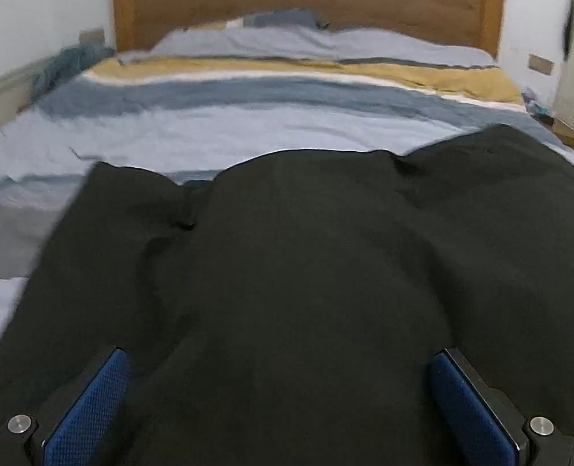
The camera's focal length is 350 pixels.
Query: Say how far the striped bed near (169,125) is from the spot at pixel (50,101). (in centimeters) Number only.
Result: 48.9
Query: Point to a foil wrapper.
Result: Not in the image.
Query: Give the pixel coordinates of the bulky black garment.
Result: (302,291)
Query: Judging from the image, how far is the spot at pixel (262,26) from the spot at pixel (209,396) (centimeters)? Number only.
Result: 148.9
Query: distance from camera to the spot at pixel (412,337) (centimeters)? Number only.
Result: 11.5
